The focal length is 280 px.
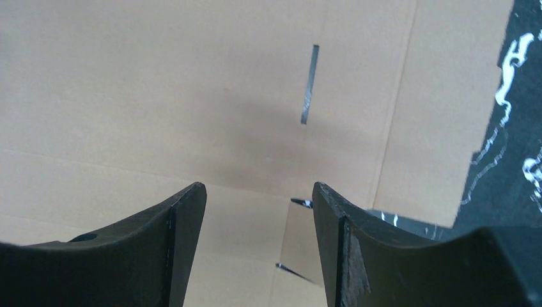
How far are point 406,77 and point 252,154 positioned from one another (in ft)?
0.432

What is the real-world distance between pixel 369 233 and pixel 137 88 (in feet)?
0.685

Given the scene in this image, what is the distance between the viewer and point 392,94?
211mm

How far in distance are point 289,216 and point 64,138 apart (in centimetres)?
19.7

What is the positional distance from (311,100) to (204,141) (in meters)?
0.091

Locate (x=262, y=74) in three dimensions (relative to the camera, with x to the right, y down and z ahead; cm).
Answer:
(-0.7, -6.3, 21.3)

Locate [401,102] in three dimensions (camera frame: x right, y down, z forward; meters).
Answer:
(0.100, -0.042, 0.211)

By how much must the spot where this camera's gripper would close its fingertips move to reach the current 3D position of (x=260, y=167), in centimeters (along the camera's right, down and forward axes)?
(-0.1, -0.9, 7.4)

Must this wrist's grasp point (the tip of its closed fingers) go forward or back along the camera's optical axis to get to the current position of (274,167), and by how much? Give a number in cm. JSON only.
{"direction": "forward", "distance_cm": 7.3}

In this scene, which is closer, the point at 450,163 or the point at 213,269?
the point at 450,163

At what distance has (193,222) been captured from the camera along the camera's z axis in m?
0.126

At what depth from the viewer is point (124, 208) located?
23.3cm

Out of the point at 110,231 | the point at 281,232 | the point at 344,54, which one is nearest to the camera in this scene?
the point at 110,231

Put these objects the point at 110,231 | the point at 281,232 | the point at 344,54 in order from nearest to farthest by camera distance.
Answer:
the point at 110,231 < the point at 344,54 < the point at 281,232

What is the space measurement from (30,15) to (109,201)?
0.158m

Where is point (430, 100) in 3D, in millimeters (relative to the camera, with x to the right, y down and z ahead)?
(121, -43, 210)

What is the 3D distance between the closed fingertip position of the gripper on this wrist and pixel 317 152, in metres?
0.085

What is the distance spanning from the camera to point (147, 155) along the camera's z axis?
22.6cm

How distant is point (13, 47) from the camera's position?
21.9cm

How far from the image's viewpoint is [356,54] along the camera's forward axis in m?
0.208

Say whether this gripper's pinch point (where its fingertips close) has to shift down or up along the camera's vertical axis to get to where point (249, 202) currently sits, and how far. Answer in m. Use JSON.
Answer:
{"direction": "down", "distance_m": 0.020}

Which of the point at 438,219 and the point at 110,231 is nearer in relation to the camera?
the point at 110,231

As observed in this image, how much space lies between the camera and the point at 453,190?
0.218 meters

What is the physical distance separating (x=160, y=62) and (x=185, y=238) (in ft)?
0.511

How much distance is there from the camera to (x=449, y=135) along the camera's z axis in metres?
0.213

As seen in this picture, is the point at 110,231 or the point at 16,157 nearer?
the point at 110,231

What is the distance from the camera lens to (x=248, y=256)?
9.22 inches
